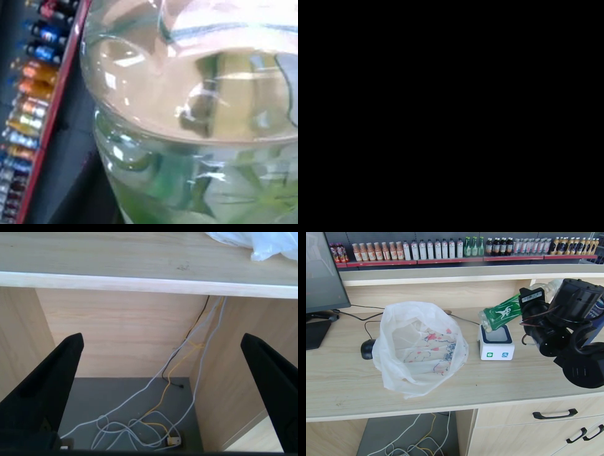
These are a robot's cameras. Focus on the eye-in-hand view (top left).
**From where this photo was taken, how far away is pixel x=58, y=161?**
approx. 7.1 ft

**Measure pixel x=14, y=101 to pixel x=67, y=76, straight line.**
approx. 1.0 ft

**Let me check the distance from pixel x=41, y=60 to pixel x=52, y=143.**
approx. 1.4 ft

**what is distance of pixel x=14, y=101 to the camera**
approx. 6.6 ft

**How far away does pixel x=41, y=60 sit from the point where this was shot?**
approx. 6.2 ft

